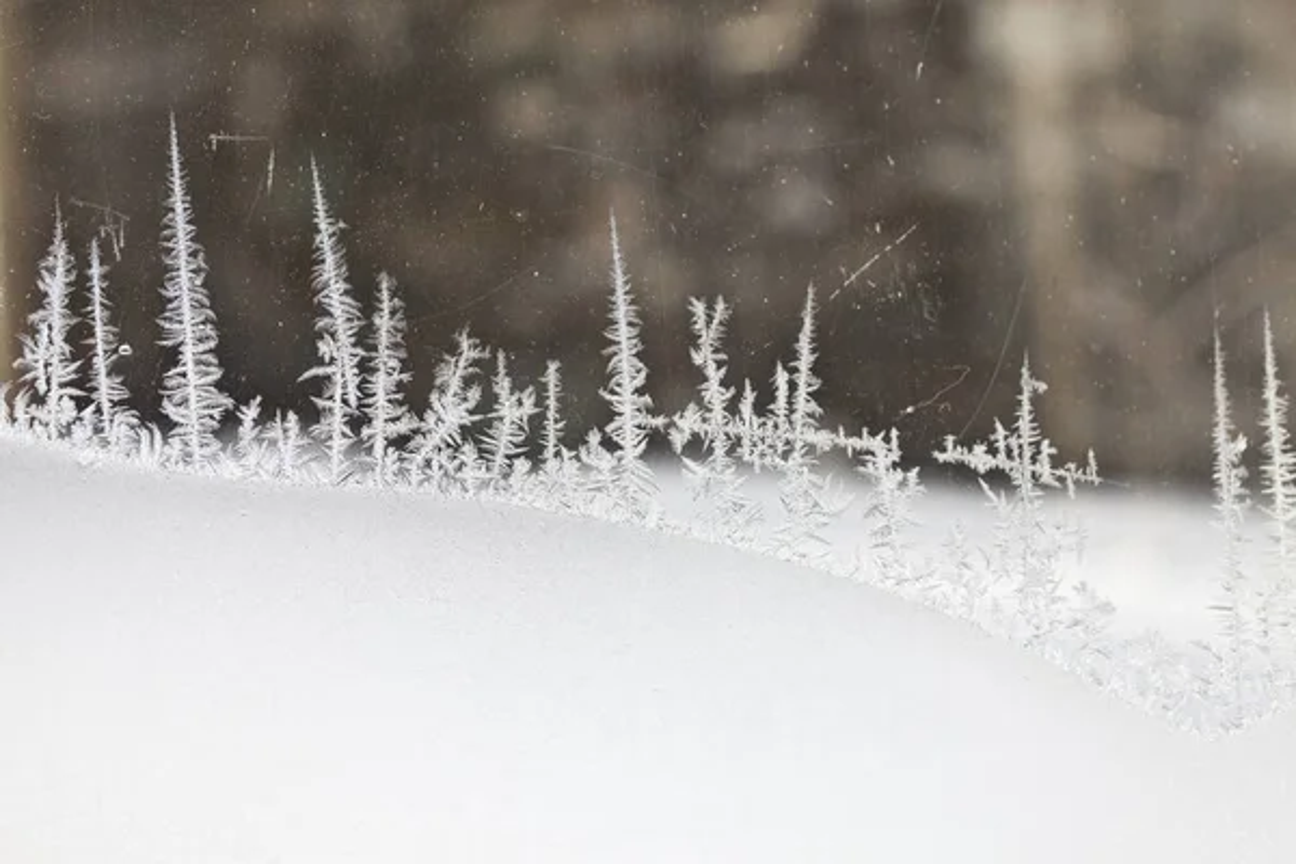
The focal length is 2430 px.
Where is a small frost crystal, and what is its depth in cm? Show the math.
Position in the image: (189, 329)
Edges: (171, 117), (197, 467)
Size in the image = sqrt((197 - 171)^2 + (467 - 117)^2) = 351 px
Real size: about 2.5 cm
Distance = focal length * real size / size in the image = 2430 * 2.5 / 351 = 17.3 cm
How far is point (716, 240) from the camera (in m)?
0.172
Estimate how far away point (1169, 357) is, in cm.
17.0
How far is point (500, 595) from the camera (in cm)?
16.4
